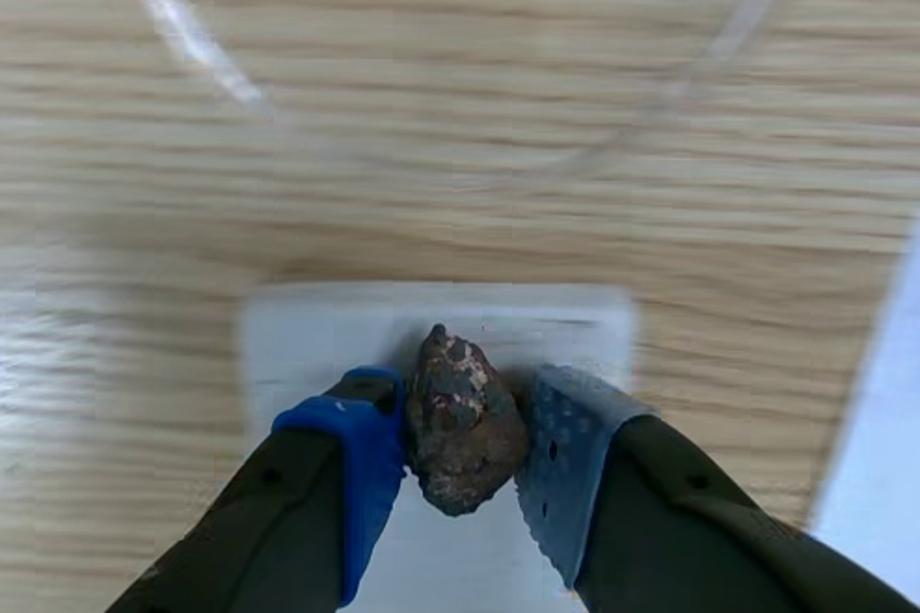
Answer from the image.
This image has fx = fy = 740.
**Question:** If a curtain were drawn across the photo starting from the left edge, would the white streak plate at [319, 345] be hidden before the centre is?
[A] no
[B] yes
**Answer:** [B] yes

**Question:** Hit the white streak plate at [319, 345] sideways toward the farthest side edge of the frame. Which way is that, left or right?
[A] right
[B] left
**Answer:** [A] right

